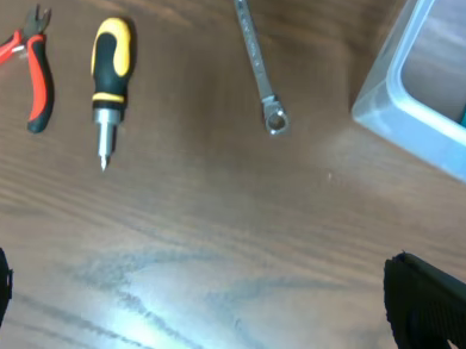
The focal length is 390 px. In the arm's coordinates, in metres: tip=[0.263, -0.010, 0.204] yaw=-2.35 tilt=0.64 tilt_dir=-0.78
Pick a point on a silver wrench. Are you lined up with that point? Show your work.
Silver wrench: at (275, 117)
Where the gripper would land if lowered vertically: (196, 226)
Error right in the image ≈ 0.064 m
Error up in the image ≈ 0.087 m
Image right, in the arm's axes = (cos(yaw), sin(yaw)) = (cos(-2.35), sin(-2.35)) = (-0.703, -0.711)
Image up, in the arm's axes = (-sin(yaw), cos(yaw)) = (0.711, -0.703)
Move = error right × image right + error up × image up = 0.064 × (-0.703, -0.711) + 0.087 × (0.711, -0.703) = (0.017, -0.107) m
New position = tip + move = (0.263, -0.010) + (0.017, -0.107) = (0.280, -0.117) m
Distance to move = √(0.017² + (-0.107)²) = 0.108 m
Lined up (within 0.02 m)? 0.108 ≥ 0.02, so no
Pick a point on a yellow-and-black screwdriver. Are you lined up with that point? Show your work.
Yellow-and-black screwdriver: at (112, 58)
Where the gripper would land if lowered vertically: (196, 226)
Error right in the image ≈ -0.067 m
Error up in the image ≈ 0.128 m
Image right, in the arm's axes = (cos(yaw), sin(yaw)) = (cos(-2.35), sin(-2.35)) = (-0.703, -0.711)
Image up, in the arm's axes = (-sin(yaw), cos(yaw)) = (0.711, -0.703)
Move = error right × image right + error up × image up = -0.067 × (-0.703, -0.711) + 0.128 × (0.711, -0.703) = (0.138, -0.042) m
New position = tip + move = (0.263, -0.010) + (0.138, -0.042) = (0.401, -0.052) m
Distance to move = √(0.138² + (-0.042)²) = 0.144 m
Lined up (within 0.02 m)? 0.144 ≥ 0.02, so no
